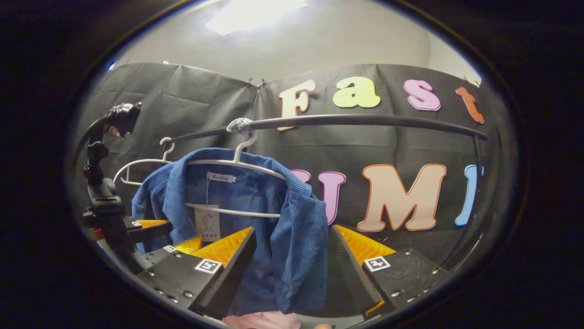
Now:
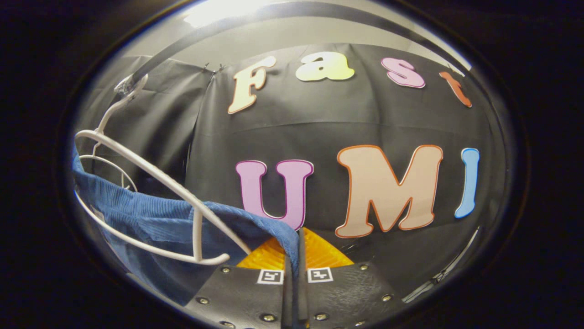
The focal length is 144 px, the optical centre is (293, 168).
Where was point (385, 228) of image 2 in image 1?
[394, 227]
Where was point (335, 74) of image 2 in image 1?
[364, 102]
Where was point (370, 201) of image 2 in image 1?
[384, 204]
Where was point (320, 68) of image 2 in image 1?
[352, 95]
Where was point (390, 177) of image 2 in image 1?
[400, 188]
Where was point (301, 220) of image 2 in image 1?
[333, 217]
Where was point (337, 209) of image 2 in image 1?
[360, 210]
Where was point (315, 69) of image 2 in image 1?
[348, 96]
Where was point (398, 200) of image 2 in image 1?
[406, 205]
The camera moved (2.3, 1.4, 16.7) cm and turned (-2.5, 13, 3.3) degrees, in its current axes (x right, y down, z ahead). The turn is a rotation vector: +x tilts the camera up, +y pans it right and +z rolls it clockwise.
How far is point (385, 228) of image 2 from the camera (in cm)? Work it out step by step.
Same point in image 1: (394, 227)
Lens distortion: too large to triangulate
Depth by eye ≈ 33.0 cm
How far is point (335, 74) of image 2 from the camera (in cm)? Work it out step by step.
Same point in image 1: (364, 102)
Lens distortion: too large to triangulate
Depth by eye ≈ 44.4 cm
